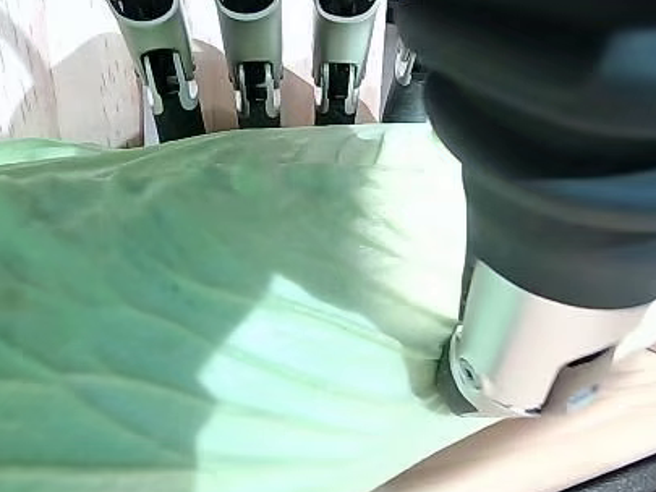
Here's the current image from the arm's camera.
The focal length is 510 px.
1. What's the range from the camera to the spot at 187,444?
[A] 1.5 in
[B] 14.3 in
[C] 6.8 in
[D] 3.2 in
D
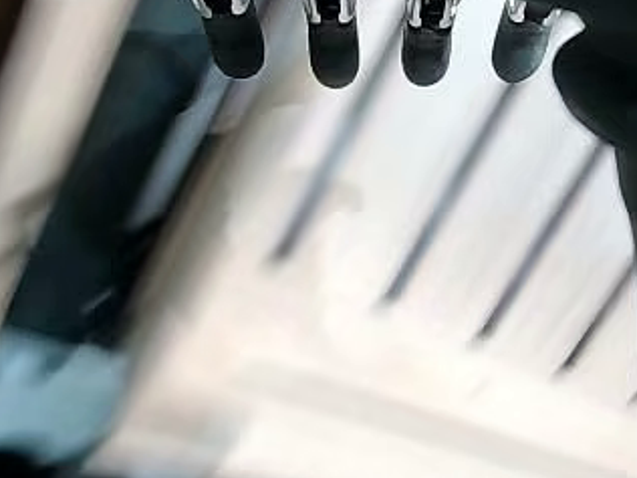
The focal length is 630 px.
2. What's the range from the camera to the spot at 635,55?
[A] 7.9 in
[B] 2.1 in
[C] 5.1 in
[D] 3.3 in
B
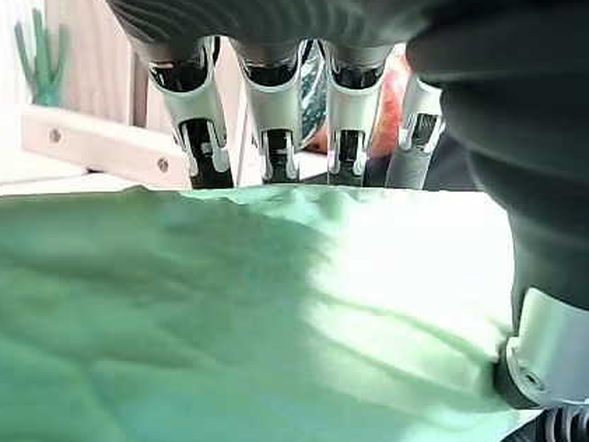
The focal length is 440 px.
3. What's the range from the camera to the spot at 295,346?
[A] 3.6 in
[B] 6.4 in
A
